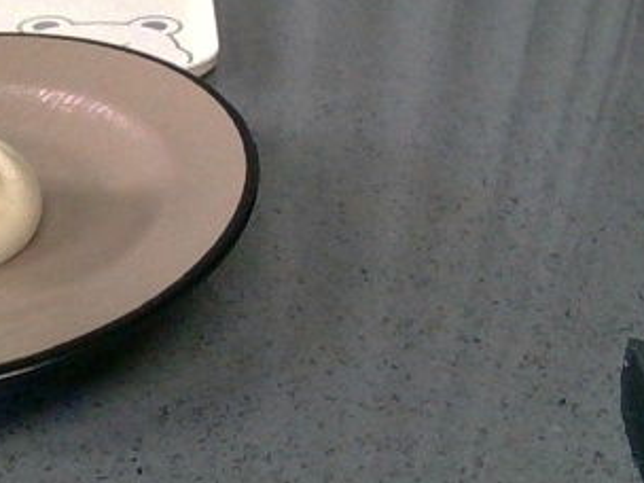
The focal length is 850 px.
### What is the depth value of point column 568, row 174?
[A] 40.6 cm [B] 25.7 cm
[A] 40.6 cm

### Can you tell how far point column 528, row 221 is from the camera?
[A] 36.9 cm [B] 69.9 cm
[A] 36.9 cm

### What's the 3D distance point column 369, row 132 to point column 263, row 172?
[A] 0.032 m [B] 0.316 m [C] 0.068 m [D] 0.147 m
[C] 0.068 m

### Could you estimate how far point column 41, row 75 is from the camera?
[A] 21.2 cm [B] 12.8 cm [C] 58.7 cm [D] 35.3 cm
[D] 35.3 cm

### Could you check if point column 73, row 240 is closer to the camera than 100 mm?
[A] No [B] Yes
[A] No

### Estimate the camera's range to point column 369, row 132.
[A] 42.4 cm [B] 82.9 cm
[A] 42.4 cm

